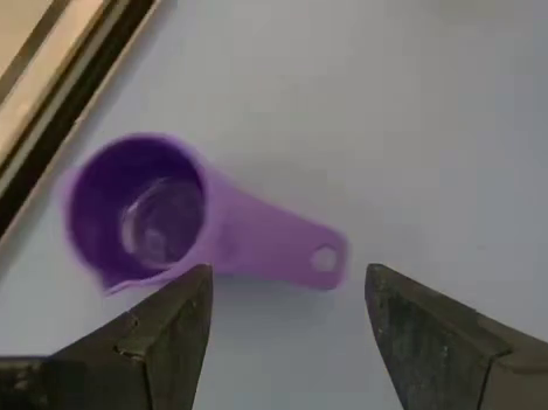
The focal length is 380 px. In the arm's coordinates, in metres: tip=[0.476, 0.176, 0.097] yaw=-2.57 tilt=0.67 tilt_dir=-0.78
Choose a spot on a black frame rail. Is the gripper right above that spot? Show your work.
Black frame rail: pixel (30, 152)
Spot straight below the gripper: (306, 303)
Offset right in the image ≈ -0.170 m
Offset up in the image ≈ 0.095 m
Image right, in the arm's axes = (cos(yaw), sin(yaw)) = (cos(-2.57), sin(-2.57)) = (-0.841, -0.541)
Image up, in the arm's axes = (-sin(yaw), cos(yaw)) = (0.541, -0.841)
Move = offset right · image right + offset up · image up = -0.170 · (-0.841, -0.541) + 0.095 · (0.541, -0.841) = (0.194, 0.012) m
Target = tip + move = (0.476, 0.176) + (0.194, 0.012) = (0.670, 0.188) m
Length of the move = √(0.194² + 0.012²) = 0.194 m
Lined up (within 0.02 m)? 0.194 ≥ 0.02, so no
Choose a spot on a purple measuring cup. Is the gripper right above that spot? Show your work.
Purple measuring cup: pixel (141, 216)
Spot straight below the gripper: (306, 303)
Offset right in the image ≈ -0.088 m
Offset up in the image ≈ 0.047 m
Image right, in the arm's axes = (cos(yaw), sin(yaw)) = (cos(-2.57), sin(-2.57)) = (-0.841, -0.541)
Image up, in the arm's axes = (-sin(yaw), cos(yaw)) = (0.541, -0.841)
Move = offset right · image right + offset up · image up = -0.088 · (-0.841, -0.541) + 0.047 · (0.541, -0.841) = (0.099, 0.008) m
Target = tip + move = (0.476, 0.176) + (0.099, 0.008) = (0.575, 0.184) m
Length of the move = √(0.099² + 0.008²) = 0.099 m
Lined up (within 0.02 m)? 0.099 ≥ 0.02, so no
